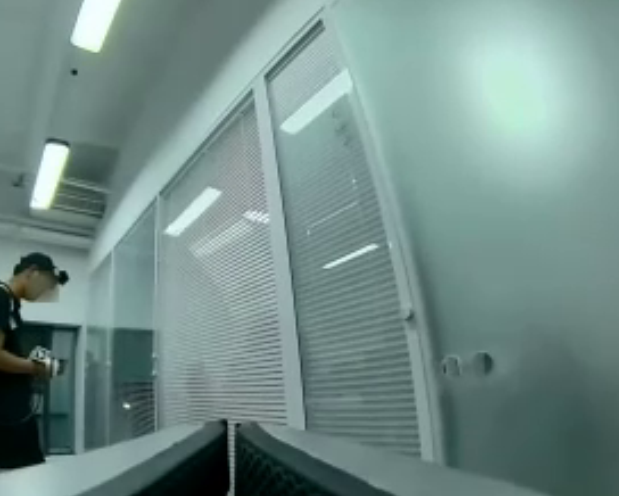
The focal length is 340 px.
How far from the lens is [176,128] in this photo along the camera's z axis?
2.13 m

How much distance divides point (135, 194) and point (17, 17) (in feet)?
5.66

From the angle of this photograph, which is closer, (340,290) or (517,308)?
(517,308)

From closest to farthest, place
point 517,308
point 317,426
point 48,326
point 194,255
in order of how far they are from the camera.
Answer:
point 517,308 → point 317,426 → point 194,255 → point 48,326

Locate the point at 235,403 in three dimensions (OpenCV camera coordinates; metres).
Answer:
(-0.276, 0.626, 1.280)

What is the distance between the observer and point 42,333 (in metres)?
3.40

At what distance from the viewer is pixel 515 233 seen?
69.1 cm

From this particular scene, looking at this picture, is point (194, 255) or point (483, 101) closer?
point (483, 101)

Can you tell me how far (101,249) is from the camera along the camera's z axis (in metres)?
3.35

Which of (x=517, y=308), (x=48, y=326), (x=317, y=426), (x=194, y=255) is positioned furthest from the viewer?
(x=48, y=326)

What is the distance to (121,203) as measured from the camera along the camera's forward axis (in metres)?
2.94

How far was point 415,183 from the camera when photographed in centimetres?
87.2

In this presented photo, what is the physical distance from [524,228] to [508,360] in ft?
0.86

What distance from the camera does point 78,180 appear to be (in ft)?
10.93

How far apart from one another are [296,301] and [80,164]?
3650 mm

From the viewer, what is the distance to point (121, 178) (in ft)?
10.13

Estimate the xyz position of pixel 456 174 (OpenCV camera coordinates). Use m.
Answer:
(0.346, -0.170, 0.799)

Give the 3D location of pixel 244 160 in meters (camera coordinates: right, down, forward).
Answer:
(-0.274, -0.385, 1.459)

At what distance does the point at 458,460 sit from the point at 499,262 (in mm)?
434

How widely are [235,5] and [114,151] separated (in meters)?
2.41

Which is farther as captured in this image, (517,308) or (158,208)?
(158,208)

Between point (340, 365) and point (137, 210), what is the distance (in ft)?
7.18

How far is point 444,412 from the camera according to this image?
0.74m
